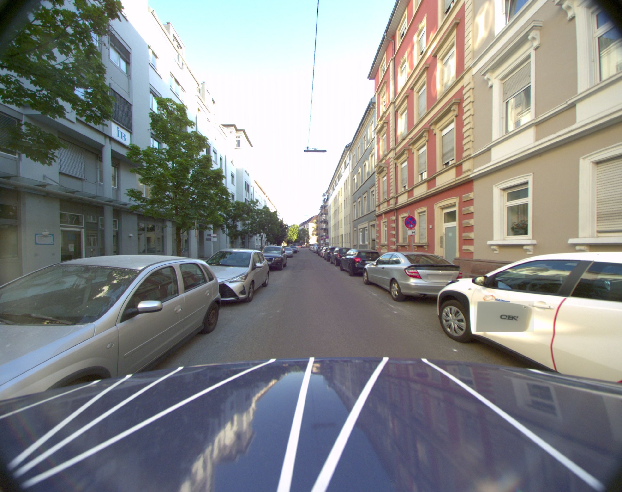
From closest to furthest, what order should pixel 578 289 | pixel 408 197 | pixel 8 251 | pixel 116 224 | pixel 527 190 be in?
pixel 578 289 < pixel 527 190 < pixel 8 251 < pixel 116 224 < pixel 408 197

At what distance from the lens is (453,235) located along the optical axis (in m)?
10.4

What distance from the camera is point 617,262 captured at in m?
4.78

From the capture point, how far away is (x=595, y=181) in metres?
5.18

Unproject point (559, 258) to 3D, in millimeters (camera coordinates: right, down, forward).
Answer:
(6608, 256, 5848)

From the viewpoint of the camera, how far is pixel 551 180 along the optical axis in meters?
5.99

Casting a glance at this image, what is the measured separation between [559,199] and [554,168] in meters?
0.86

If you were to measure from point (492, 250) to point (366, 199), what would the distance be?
17295 millimetres

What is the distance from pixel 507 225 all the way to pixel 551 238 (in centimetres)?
160

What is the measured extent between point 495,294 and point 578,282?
2.76ft

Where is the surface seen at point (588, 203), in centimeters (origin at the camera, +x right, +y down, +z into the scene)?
(663, -107, 524)

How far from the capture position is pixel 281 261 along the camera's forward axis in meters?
14.5

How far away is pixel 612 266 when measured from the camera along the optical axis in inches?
191

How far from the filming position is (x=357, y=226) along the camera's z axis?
28.1m

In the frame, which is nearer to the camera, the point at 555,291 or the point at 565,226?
the point at 555,291

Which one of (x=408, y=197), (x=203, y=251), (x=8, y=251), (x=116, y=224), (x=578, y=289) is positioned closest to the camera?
(x=578, y=289)

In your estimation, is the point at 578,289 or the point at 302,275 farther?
the point at 302,275

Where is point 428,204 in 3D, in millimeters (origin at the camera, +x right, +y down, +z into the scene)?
(6365, -2420, 11953)

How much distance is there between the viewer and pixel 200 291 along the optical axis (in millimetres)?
3795

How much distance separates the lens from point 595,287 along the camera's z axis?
6.46 ft

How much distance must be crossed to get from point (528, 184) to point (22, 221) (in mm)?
16842

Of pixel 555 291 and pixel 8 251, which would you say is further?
pixel 8 251

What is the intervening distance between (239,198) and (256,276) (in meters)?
28.7
